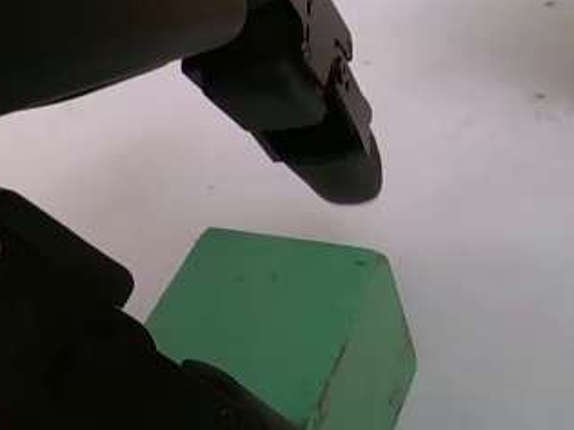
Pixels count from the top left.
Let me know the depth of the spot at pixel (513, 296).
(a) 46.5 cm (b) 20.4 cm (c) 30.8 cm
(b) 20.4 cm
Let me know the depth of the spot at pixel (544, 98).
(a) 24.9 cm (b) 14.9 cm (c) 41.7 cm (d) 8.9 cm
(a) 24.9 cm
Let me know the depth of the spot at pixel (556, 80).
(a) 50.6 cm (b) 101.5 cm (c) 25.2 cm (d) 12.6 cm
(c) 25.2 cm
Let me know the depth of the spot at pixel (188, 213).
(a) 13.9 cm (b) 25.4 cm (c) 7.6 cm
(b) 25.4 cm
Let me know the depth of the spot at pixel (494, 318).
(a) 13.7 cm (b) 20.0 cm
(b) 20.0 cm
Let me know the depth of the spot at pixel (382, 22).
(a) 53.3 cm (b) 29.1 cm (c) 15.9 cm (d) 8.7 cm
(b) 29.1 cm
